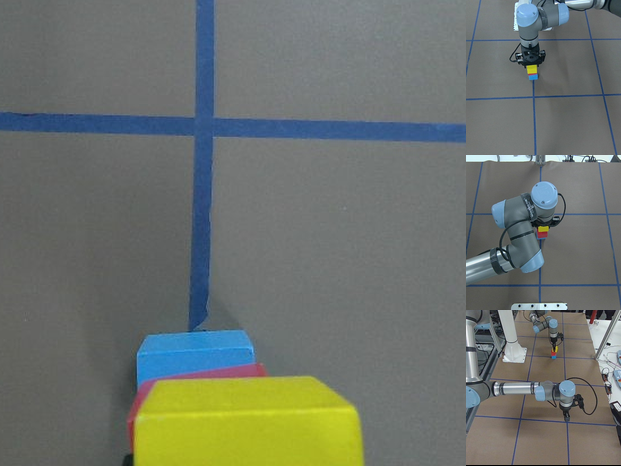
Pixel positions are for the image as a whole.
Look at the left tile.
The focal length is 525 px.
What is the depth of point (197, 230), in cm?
27.4
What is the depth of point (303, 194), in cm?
27.6
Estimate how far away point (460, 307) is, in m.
0.271
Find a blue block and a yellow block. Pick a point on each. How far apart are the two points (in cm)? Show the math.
Blue block: pixel (192, 355), depth ≈ 22.0 cm
Yellow block: pixel (248, 421), depth ≈ 13.8 cm
Offset in the image plane ≈ 1.8 cm
Depth offset = 22.0 - 13.8 = 8.2 cm
Total distance = √(offset in the image plane² + depth offset²) = √(1.8² + 8.2²) = 8.4 cm
